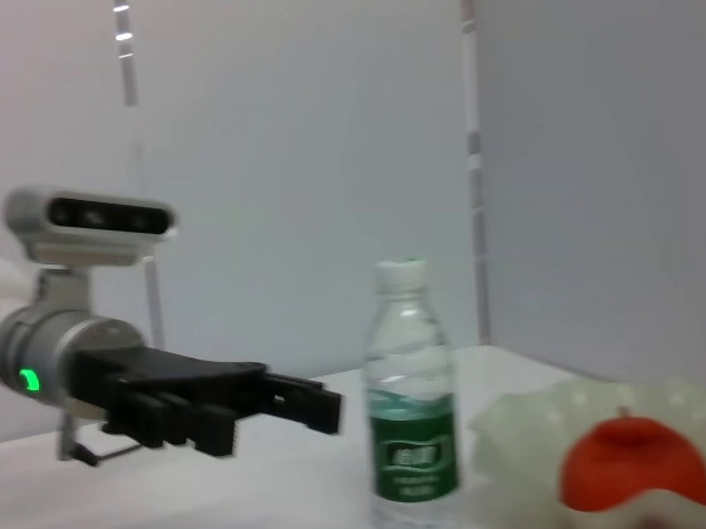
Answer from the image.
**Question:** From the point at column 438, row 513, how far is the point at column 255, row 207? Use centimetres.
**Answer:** 48.4 cm

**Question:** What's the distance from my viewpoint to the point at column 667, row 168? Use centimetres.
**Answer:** 65.7 cm

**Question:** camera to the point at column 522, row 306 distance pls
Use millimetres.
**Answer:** 892 mm

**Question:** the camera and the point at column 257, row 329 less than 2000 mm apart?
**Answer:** yes

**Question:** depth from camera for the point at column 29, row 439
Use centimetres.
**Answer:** 77.3 cm

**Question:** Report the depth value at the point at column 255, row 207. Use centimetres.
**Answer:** 86.7 cm

